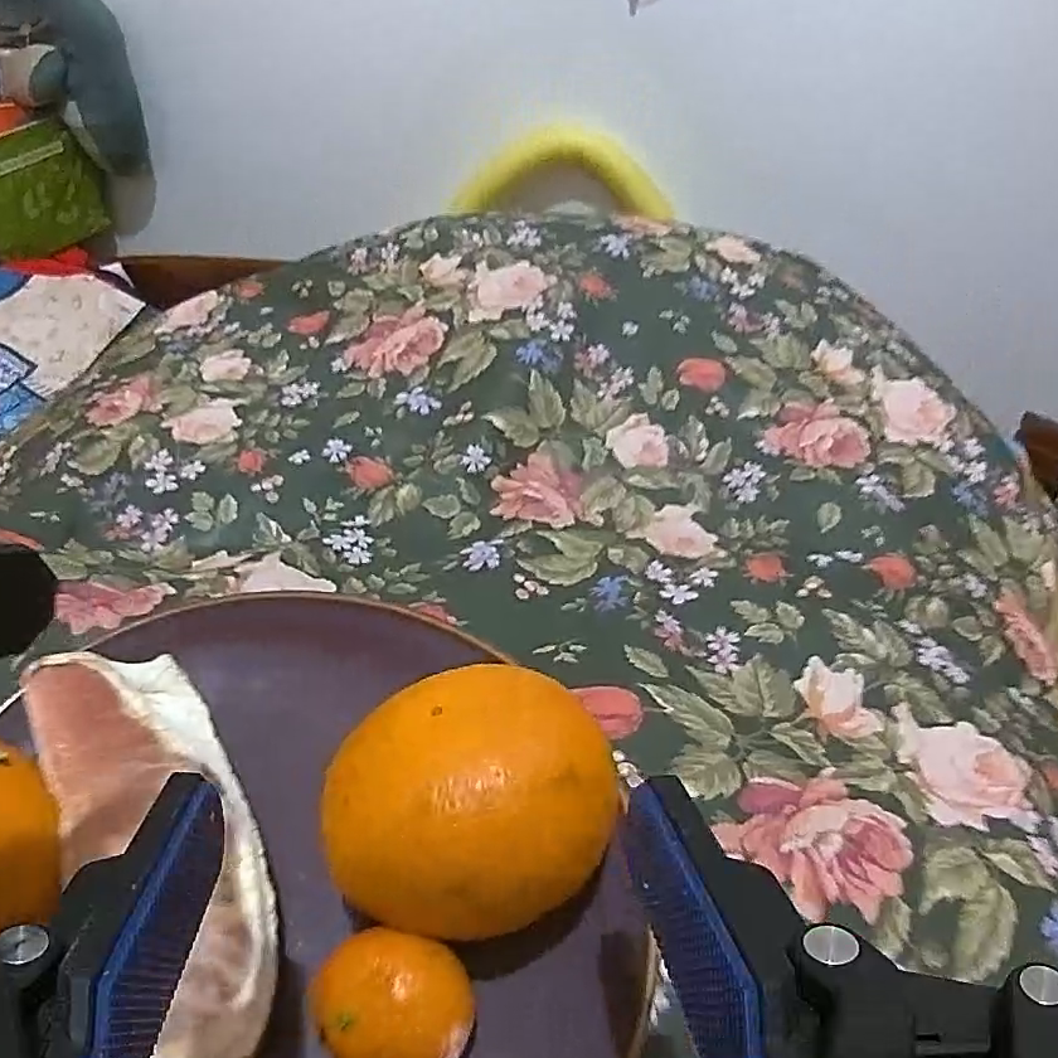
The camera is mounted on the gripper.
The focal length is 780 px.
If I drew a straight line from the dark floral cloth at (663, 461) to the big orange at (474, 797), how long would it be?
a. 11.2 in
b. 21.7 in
a
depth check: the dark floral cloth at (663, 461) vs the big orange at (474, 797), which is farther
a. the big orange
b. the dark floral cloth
b
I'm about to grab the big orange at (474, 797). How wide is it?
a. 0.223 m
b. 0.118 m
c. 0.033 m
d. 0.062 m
d
